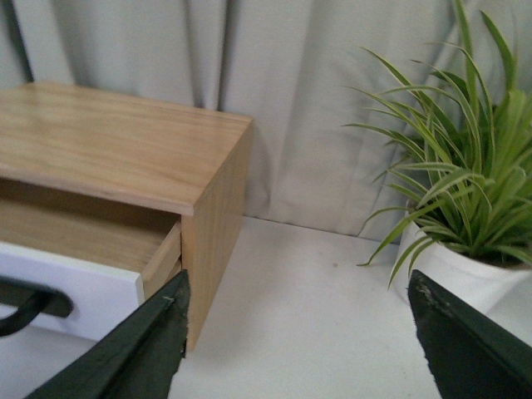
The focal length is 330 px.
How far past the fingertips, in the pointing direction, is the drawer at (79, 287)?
9.4 centimetres

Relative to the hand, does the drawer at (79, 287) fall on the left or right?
Left

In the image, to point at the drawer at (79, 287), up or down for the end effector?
Down

